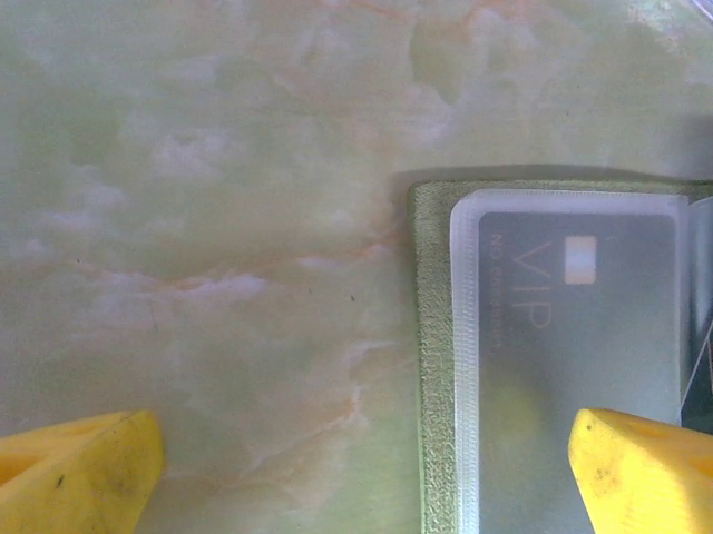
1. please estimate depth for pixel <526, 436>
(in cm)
Approximately 10 centimeters.
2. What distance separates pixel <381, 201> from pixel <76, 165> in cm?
Approximately 7 centimeters.
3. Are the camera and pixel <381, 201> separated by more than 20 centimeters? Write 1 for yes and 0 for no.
0
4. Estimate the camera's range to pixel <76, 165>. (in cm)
Approximately 9 centimeters.
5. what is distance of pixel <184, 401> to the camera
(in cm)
Approximately 9 centimeters.
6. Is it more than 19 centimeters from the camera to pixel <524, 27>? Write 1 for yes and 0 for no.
0
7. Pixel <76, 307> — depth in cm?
Approximately 9 centimeters.
